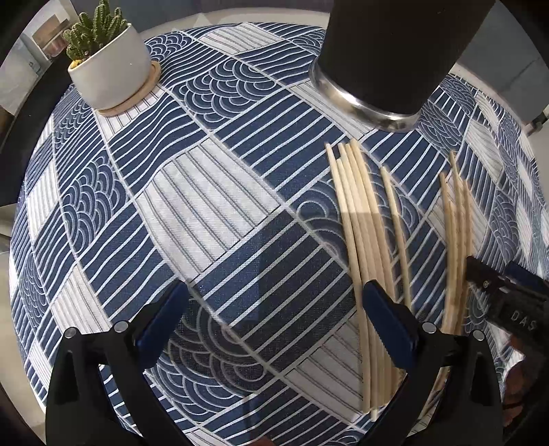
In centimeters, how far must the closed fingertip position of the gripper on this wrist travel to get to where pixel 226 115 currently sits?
12.1

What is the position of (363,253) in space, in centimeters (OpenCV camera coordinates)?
(5.4, 1.8, 11.9)

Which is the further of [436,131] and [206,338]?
[436,131]

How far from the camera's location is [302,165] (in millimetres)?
132

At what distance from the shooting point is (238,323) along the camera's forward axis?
108mm

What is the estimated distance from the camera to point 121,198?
0.402 ft

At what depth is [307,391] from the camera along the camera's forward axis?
0.324 feet

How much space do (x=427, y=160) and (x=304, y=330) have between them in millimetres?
166

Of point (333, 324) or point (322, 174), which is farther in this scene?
point (322, 174)

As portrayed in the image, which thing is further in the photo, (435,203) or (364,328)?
(435,203)

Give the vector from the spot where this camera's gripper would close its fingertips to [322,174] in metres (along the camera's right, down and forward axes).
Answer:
(0.031, -0.067, 0.000)

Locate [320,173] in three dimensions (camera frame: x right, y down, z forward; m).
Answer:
(0.030, -0.032, 0.131)

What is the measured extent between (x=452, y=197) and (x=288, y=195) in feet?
0.485

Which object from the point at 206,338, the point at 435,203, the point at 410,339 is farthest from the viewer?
the point at 435,203

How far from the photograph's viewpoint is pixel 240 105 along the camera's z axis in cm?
14.3

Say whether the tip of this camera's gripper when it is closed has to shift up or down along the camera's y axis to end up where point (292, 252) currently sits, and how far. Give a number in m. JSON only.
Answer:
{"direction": "up", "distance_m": 0.018}

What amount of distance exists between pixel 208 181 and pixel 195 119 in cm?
5.6

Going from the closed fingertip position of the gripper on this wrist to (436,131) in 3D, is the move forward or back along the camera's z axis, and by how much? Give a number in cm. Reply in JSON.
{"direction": "forward", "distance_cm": 2.0}

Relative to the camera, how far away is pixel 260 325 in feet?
0.357

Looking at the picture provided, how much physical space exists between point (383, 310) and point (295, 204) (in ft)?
0.255

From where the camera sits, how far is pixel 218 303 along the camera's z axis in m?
0.111

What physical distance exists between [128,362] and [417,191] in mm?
192

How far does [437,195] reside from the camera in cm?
13.3

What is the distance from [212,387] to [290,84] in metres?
0.232

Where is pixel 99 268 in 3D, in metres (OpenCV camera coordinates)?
(-0.125, 0.032, 0.110)

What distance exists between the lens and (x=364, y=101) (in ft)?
0.437

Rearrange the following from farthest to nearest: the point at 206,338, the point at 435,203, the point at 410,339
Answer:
the point at 435,203 > the point at 206,338 > the point at 410,339
